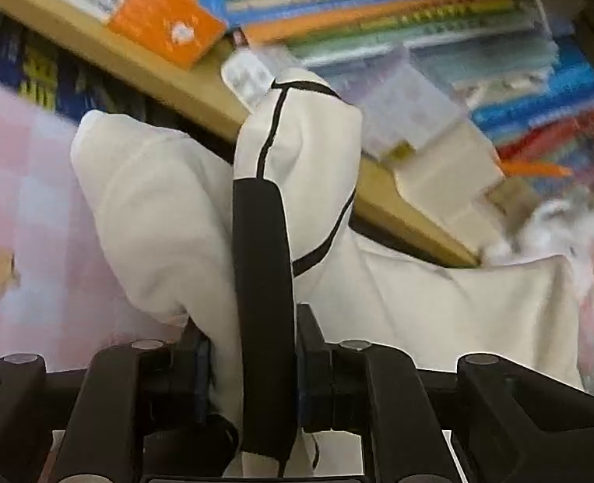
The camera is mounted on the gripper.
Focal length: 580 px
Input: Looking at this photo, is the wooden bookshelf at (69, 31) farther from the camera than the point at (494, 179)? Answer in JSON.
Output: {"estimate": false}
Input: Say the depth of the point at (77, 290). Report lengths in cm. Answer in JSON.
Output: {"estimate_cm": 24.2}
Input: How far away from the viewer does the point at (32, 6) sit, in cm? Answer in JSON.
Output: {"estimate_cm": 25.5}
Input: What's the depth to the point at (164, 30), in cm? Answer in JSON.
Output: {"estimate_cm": 29.7}
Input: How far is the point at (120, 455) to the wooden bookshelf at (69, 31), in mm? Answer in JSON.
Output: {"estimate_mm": 261}
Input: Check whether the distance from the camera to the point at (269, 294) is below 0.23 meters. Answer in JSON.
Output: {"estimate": true}
